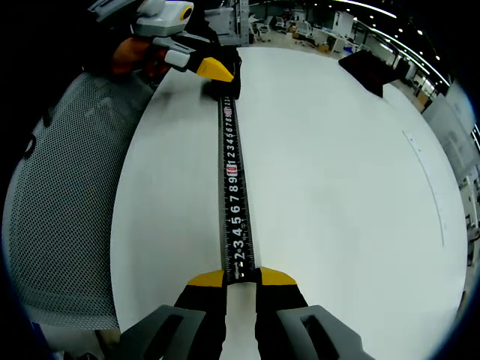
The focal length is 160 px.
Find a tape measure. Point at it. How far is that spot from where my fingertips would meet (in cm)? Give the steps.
Where the fingertips would meet: at (246, 263), depth ≈ 12.5 cm
Tape measure: at (235, 230), depth ≈ 11.8 cm
Ahead = object depth - fingertip depth = 11.8 - 12.5 = -0.7 cm
Right of the fingertips ≈ -0.8 cm
Down from the fingertips ≈ -3.1 cm
Straight-line distance = √(ahead² + right² + down²) = √((-0.7)² + (-0.8)² + (-3.1)²) = 3.3 cm
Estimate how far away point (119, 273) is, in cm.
11.6
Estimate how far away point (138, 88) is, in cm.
23.0
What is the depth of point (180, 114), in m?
0.210
